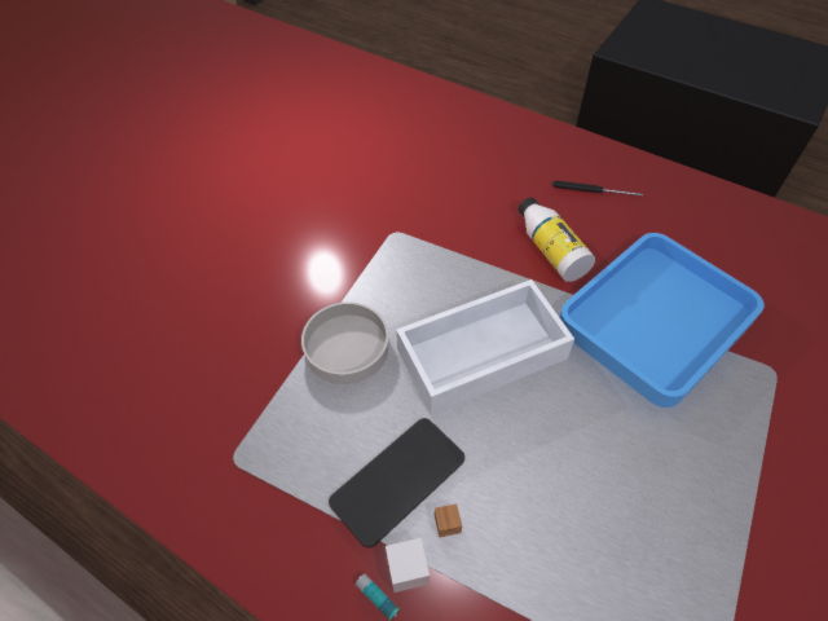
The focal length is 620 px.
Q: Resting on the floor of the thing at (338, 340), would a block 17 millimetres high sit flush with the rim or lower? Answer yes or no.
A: Yes
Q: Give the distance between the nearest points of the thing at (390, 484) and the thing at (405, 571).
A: 16 millimetres
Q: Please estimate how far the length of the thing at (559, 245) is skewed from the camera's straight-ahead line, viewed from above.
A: 25°
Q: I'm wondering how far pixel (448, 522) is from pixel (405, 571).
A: 69 millimetres
